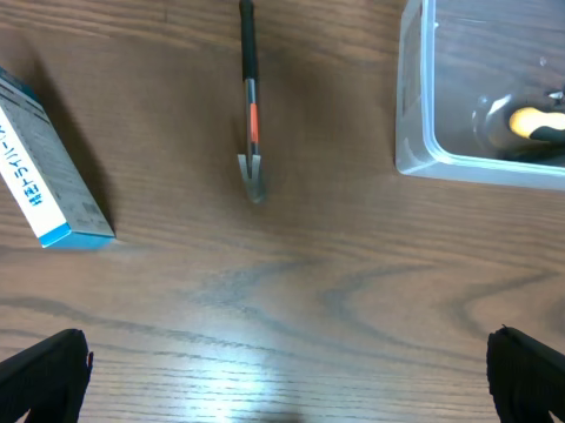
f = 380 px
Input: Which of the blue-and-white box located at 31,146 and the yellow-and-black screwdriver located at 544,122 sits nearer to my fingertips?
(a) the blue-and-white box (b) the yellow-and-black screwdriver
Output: (a)
